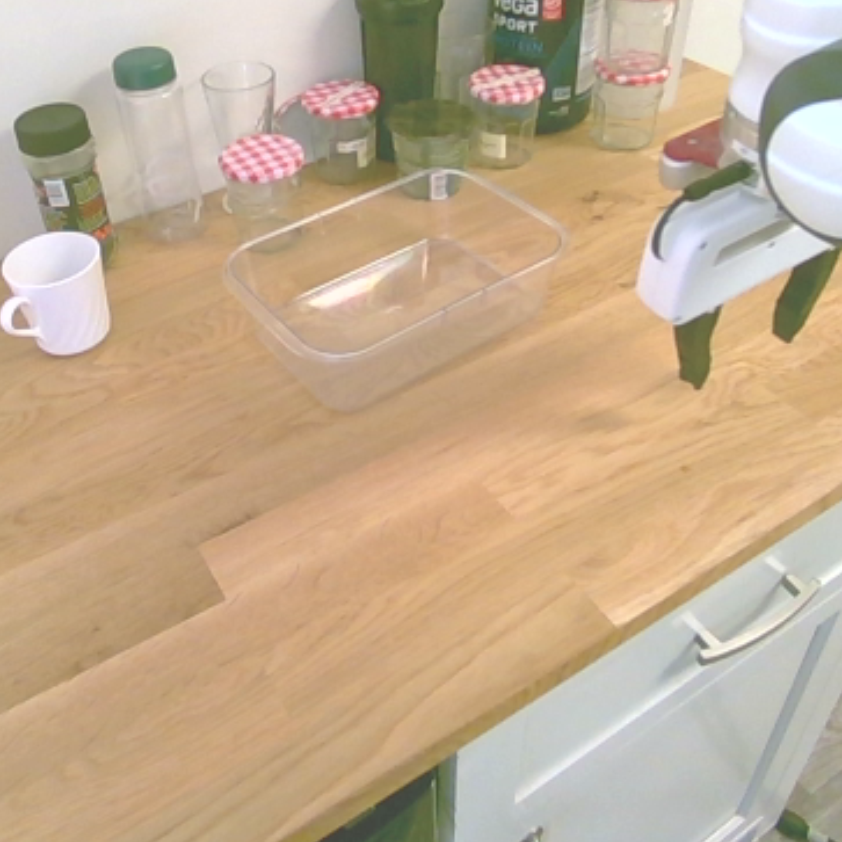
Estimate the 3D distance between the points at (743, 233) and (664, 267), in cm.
5.1
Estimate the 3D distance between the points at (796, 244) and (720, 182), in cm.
9.3
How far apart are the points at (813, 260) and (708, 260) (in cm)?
13.0
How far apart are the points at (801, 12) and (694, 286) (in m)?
0.170
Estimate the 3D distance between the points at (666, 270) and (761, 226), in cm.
6.7
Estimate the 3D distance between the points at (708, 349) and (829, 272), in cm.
10.5
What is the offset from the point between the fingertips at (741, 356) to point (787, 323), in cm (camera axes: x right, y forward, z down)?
3.4, 0.0, -2.4
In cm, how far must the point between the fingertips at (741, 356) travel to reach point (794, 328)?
4.3
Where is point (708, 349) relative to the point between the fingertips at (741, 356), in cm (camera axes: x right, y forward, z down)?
-4.4, -4.9, -0.8
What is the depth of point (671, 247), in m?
0.548
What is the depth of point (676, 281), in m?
0.553
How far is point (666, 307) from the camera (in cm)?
56.6
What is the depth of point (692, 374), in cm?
65.5
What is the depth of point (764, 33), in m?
0.490
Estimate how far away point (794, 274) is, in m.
0.652
